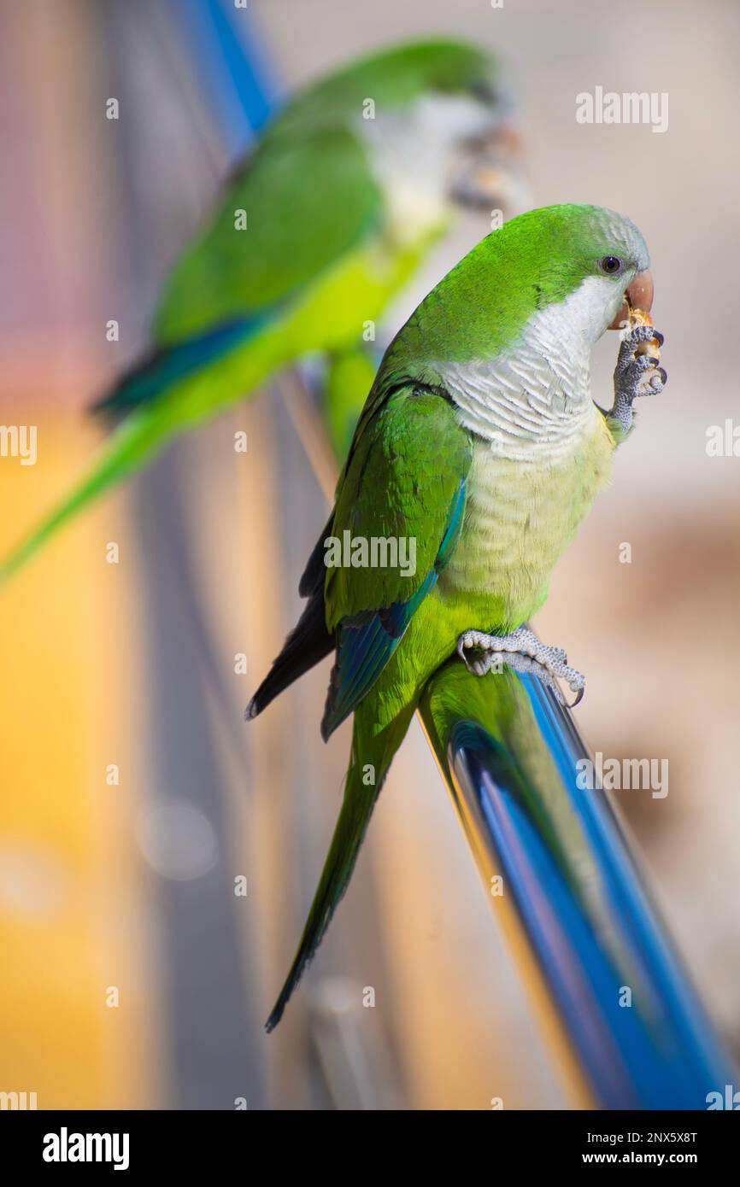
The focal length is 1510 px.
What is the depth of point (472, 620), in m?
0.492
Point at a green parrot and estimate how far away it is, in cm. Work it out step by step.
Location: (466, 490)
Edge pixels: (271, 1025), (585, 206)
Size in pixels = sqrt((585 - 271)^2 + (1025 - 206)^2) = 877 px
Actual size ≈ 27.5 cm
Distance from the camera = focal length * actual size / size in pixels = 1510 * 27.5 / 877 = 47.3 cm
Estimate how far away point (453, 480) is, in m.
0.469
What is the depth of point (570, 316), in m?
0.465
